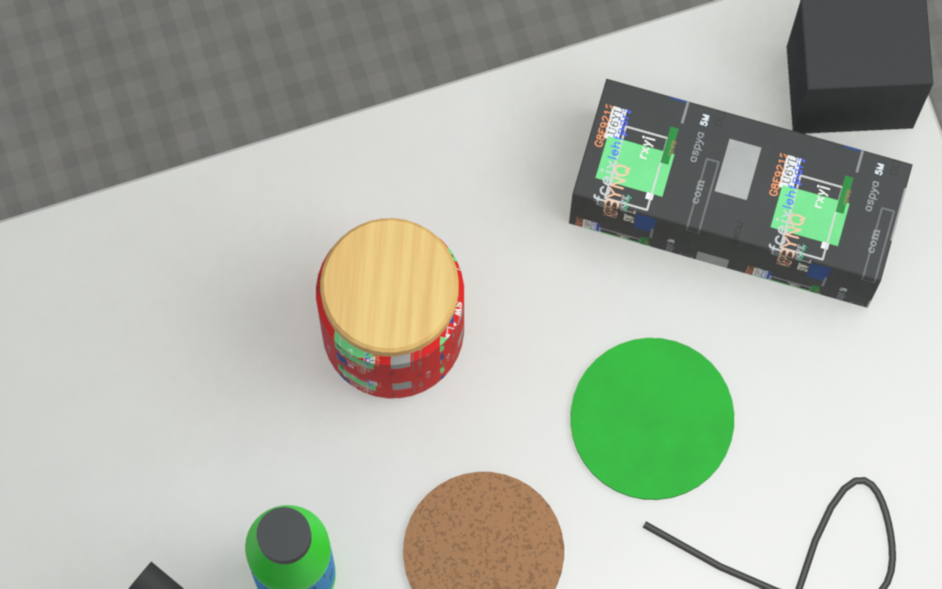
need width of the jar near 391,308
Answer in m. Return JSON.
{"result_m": 0.08}
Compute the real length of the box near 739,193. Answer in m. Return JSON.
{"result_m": 0.19}
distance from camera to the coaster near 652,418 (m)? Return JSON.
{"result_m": 2.17}
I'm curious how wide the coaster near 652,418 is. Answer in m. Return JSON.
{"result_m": 0.10}
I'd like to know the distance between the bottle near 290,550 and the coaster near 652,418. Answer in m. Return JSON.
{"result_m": 0.27}
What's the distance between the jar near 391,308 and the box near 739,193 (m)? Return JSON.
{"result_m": 0.22}
